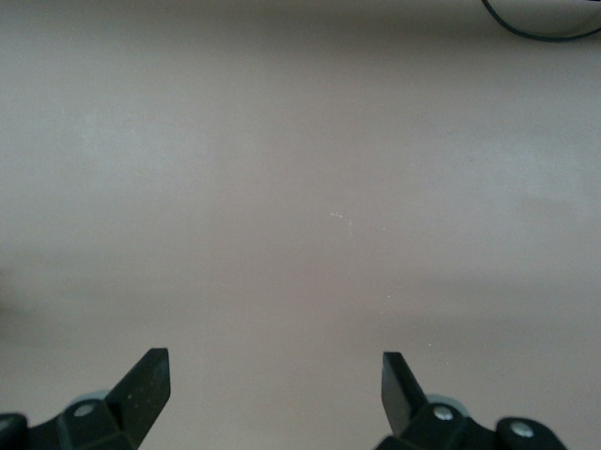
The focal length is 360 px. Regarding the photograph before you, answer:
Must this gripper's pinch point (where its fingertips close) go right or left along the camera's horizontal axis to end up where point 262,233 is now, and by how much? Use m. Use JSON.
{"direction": "left", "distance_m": 0.050}

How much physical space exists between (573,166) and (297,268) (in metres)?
0.442

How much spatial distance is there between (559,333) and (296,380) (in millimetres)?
416

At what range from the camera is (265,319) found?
56.2 cm

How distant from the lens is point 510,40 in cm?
52.6

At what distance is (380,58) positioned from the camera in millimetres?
529

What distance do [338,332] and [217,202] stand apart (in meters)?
0.272

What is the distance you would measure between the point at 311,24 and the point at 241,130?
0.184 meters

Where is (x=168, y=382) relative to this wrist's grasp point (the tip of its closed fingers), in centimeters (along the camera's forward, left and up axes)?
(-0.9, 4.7, -0.8)

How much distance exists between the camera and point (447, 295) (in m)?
0.557

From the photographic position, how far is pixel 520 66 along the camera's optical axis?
0.528 metres

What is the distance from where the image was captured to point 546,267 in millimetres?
552

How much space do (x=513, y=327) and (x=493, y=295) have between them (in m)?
0.061

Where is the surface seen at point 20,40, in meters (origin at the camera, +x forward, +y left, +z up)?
(0.530, 0.415, 0.273)

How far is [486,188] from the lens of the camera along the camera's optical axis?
0.543 m

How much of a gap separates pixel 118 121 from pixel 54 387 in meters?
0.433

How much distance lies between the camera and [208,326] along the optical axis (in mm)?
564

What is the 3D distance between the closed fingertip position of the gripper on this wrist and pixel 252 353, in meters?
0.432

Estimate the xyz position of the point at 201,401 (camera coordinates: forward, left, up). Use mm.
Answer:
(574, 161, -279)

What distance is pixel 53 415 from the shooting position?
0.576 meters

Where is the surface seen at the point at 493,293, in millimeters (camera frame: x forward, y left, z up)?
(556, -294, -104)

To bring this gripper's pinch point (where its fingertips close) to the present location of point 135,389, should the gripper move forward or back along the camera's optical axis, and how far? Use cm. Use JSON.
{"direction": "back", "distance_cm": 4.4}
